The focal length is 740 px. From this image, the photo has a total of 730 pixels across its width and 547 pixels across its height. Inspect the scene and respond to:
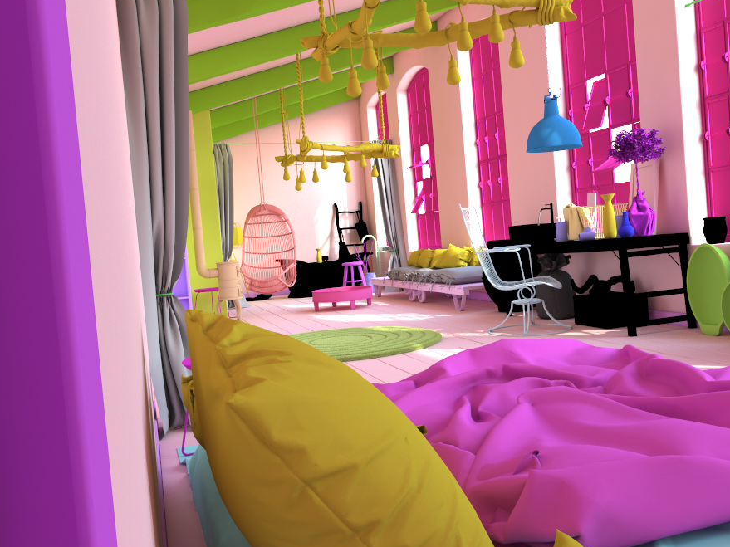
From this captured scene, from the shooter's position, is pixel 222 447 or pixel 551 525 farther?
pixel 551 525

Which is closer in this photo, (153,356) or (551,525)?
(551,525)

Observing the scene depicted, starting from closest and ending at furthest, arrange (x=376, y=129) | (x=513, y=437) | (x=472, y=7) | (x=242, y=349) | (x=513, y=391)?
1. (x=242, y=349)
2. (x=513, y=437)
3. (x=513, y=391)
4. (x=472, y=7)
5. (x=376, y=129)

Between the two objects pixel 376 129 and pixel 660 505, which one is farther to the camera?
pixel 376 129

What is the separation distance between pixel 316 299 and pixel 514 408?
828 centimetres

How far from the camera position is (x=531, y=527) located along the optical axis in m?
1.62

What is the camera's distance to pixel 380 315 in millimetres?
9288

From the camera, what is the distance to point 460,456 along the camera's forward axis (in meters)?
2.01

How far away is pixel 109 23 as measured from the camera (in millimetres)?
1426

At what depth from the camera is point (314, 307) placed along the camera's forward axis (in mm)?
11266

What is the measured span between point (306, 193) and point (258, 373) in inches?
533

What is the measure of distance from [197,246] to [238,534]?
7.77 meters

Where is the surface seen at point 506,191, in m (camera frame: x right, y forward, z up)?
(1.87, 9.79, 1.09)

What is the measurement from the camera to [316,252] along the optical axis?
14790 mm

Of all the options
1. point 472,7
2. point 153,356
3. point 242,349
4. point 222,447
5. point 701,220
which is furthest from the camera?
point 472,7

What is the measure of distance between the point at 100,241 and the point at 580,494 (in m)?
1.42

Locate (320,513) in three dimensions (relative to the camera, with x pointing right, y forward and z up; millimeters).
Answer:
(-76, 1241, -403)

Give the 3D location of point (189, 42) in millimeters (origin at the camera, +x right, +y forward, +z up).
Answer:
(-1776, 7437, 2340)

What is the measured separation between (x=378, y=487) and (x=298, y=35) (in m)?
7.65

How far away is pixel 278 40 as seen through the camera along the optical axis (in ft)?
26.9

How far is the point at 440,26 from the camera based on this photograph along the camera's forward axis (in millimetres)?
10793

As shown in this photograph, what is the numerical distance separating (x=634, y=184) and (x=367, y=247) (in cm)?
860

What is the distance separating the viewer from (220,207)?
12332 mm
